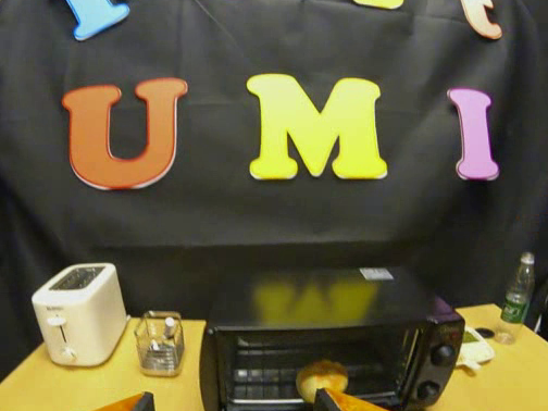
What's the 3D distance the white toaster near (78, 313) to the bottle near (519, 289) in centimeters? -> 79.3
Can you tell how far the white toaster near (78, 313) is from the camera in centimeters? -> 46.1
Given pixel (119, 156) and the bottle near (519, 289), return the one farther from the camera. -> pixel (119, 156)
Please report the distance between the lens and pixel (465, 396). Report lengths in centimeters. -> 39.8
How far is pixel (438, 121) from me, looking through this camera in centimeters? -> 79.4
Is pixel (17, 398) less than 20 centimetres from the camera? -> No
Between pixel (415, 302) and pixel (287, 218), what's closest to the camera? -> pixel (415, 302)
